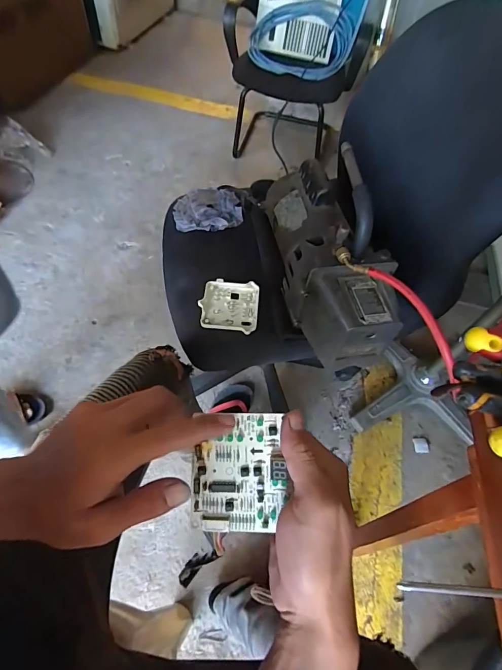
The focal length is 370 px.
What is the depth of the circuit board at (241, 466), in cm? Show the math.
Endpoints: (240, 413), (241, 533)
Actual size ≈ 9.3 cm
Apparent size = √((241 - 240)² + (533 - 413)²) = 120 px
Distance = focal length · actual size / apparent size = 370 · 9.3 / 120 = 28.7 cm
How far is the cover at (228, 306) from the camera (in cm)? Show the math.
Endpoints: (197, 305), (258, 305)
Actual size ≈ 11.4 cm
Apparent size = 258 - 197 = 61 px
Distance = focal length · actual size / apparent size = 370 · 11.4 / 61 = 69.1 cm
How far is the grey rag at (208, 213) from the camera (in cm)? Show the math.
Endpoints: (172, 211), (242, 208)
Actual size ≈ 15.9 cm
Apparent size = √((242 - 172)² + (211 - 208)²) = 70 px
Distance = focal length · actual size / apparent size = 370 · 15.9 / 70 = 84.0 cm
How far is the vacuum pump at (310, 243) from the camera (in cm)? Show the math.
Endpoints: (311, 159), (360, 367)
Actual size ≈ 36.3 cm
Apparent size = √((360 - 311)² + (367 - 159)²) = 214 px
Distance = focal length · actual size / apparent size = 370 · 36.3 / 214 = 62.8 cm
